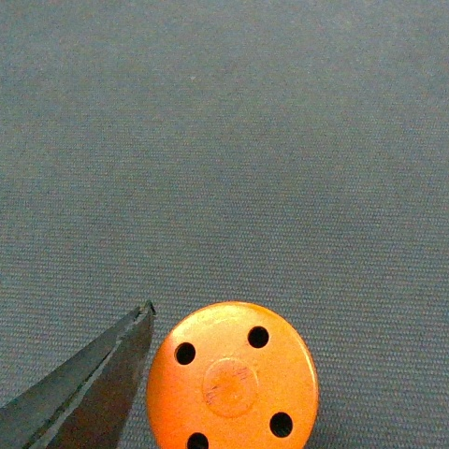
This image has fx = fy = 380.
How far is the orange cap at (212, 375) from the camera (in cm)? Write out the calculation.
Actual span ≈ 4.2 cm
Edges: (149, 375), (316, 375)
Apparent span = 316 - 149 = 167 px
Depth = focal length * actual span / apparent span = 380 * 4.2 / 167 = 9.6 cm
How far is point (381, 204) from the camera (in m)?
0.209
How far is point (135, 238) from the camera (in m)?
0.206
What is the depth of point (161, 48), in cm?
29.2
